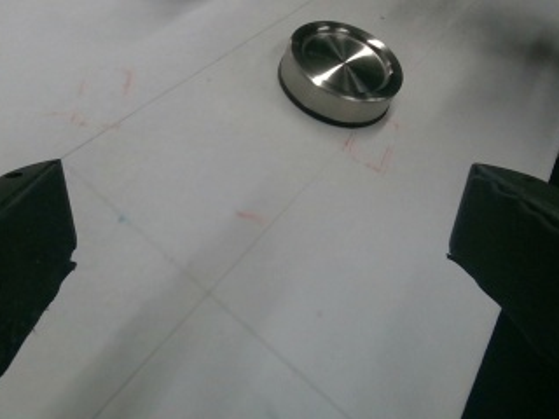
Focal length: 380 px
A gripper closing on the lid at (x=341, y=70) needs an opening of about 6.7 centimetres.
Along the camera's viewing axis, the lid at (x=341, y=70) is 22.5 centimetres out.
